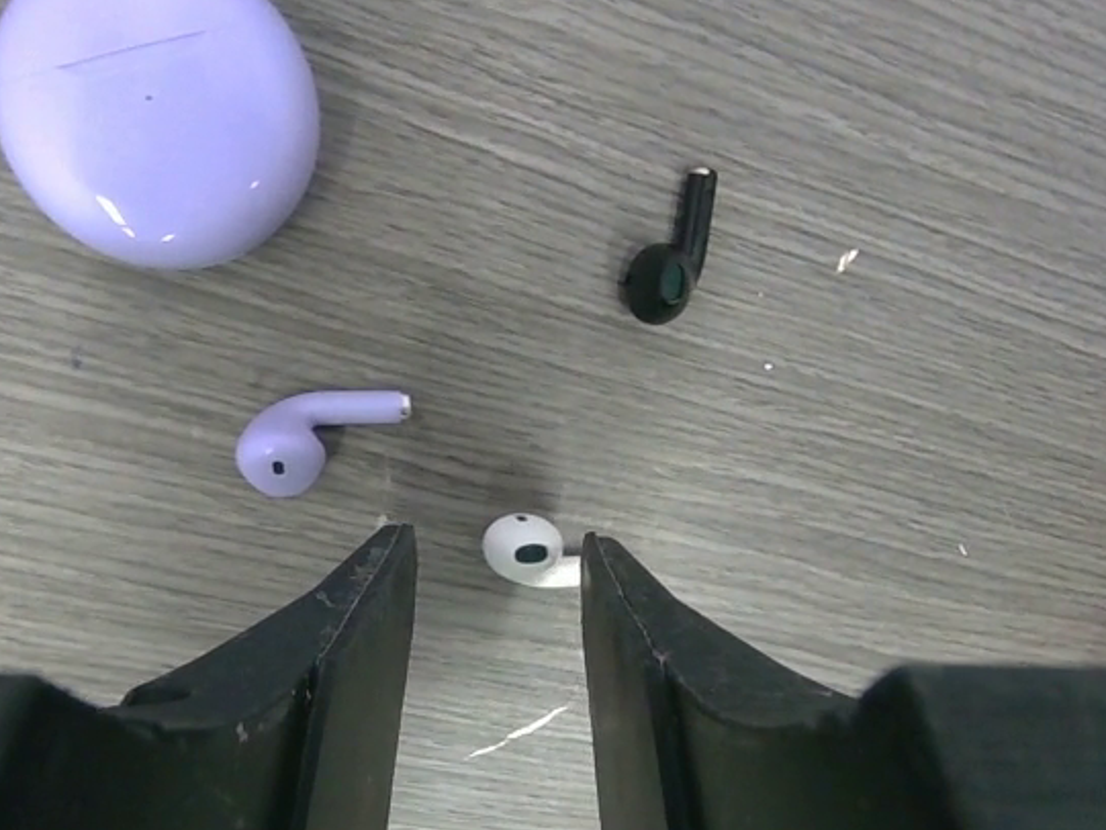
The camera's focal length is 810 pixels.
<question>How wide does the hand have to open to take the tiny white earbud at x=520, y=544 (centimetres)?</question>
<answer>~1.6 centimetres</answer>
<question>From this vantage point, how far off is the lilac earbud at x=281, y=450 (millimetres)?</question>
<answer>~142 millimetres</answer>
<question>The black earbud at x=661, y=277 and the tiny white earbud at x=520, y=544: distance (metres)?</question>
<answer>~0.057 metres</answer>
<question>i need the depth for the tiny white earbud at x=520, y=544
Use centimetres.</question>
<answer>~15.6 centimetres</answer>
